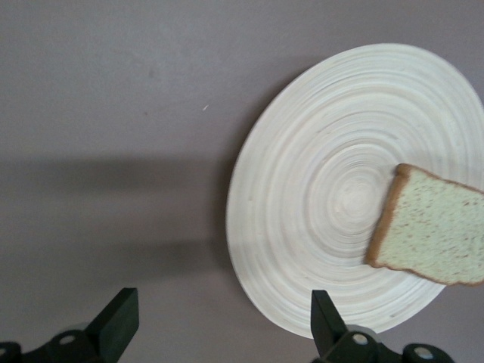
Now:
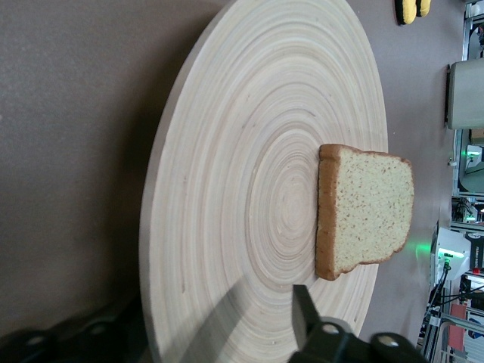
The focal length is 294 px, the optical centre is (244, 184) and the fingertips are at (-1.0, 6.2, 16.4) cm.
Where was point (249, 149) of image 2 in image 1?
[321, 146]
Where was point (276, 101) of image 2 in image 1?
[354, 121]
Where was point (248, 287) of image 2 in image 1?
[300, 240]
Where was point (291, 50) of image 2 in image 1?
[374, 89]
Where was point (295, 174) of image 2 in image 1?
[364, 176]
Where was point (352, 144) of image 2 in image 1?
[441, 171]
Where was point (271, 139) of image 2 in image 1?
[344, 145]
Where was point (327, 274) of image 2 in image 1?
[370, 261]
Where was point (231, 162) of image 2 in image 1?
[304, 149]
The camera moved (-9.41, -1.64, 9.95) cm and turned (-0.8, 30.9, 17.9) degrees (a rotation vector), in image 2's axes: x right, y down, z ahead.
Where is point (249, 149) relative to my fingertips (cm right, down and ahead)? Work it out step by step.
In image 1: (321, 146)
Lens distortion: small
With the camera's turn undone = (321, 146) rotated by (0.8, -30.9, -17.9) degrees = (144, 144)
Disparity in x = 144 - 249 = -105 px
Pixels from centre = 144 - 244 = -100 px
Depth = (focal length * move right - pixels from centre * move ahead) / disparity = (294 * (-9.41) - (-100) * 9.95) / (-105) = (-2766.54 - (-995)) / (-105) = -1771.54 / (-105) = 16.9 cm
Right of the camera = (x - centre x) * depth / focal length = (249 - 244) * 16.9 / 294 = 0.3 cm
Down from the camera = (y - centre y) * depth / focal length = (149 - 184) * 16.9 / 294 = -2.0 cm
From the fingertips = (right, down, depth) - fingertips = (0.3, -2.0, 16.9) - (-1.0, 6.2, 16.4) = (1.3, -8.2, 0.5) cm
Between the fingers? no
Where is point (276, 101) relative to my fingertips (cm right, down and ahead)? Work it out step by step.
In image 1: (354, 121)
Lens distortion: small
With the camera's turn undone = (354, 121) rotated by (0.8, -30.9, -17.9) degrees = (168, 113)
Disparity in x = 168 - 276 = -108 px
Pixels from centre = 168 - 244 = -76 px
Depth = (focal length * move right - pixels from centre * move ahead) / disparity = (294 * (-9.41) - (-76) * 9.95) / (-108) = (-2766.54 - (-756.2)) / (-108) = -2010.34 / (-108) = 18.6 cm
Right of the camera = (x - centre x) * depth / focal length = (276 - 244) * 18.6 / 294 = 2.0 cm
Down from the camera = (y - centre y) * depth / focal length = (101 - 184) * 18.6 / 294 = -5.3 cm
From the fingertips = (right, down, depth) - fingertips = (2.0, -5.3, 18.6) - (-1.0, 6.2, 16.4) = (3.0, -11.5, 2.2) cm
Between the fingers? no
